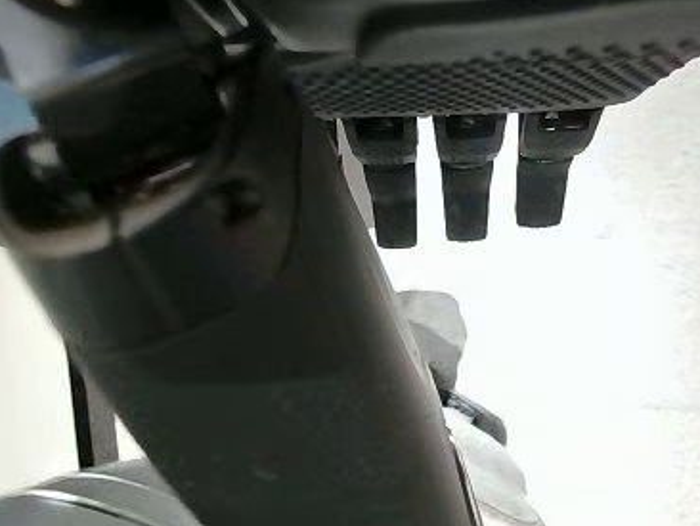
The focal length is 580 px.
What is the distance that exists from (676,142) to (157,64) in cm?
64.3

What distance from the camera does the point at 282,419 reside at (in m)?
0.060

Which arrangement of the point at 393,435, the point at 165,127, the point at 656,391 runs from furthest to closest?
the point at 656,391
the point at 393,435
the point at 165,127

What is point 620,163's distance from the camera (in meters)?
0.586

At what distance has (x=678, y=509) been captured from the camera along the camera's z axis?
511 mm

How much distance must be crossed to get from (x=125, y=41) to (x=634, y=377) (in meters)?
0.597

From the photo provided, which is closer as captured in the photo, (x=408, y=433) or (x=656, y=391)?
(x=408, y=433)

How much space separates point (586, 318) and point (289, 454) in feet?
1.844

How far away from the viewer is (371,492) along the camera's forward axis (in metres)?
0.072

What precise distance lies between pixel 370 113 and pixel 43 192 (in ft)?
0.176

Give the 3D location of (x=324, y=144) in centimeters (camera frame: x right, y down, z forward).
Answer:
(-0.2, -1.1, 5.7)

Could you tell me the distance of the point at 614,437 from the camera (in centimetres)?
53.8

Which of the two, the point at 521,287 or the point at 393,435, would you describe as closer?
the point at 393,435

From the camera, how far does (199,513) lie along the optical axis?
0.067 meters

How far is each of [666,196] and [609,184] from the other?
58mm

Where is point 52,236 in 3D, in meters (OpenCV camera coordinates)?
(-0.022, -0.002, 0.048)

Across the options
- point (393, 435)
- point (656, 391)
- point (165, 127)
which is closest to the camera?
point (165, 127)

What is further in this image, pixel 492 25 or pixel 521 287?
pixel 521 287

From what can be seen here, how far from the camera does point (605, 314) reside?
0.562 meters

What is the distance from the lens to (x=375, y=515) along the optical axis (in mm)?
75

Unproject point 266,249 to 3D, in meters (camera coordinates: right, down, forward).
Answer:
(-0.007, -0.001, 0.050)

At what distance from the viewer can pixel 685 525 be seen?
19.96 inches
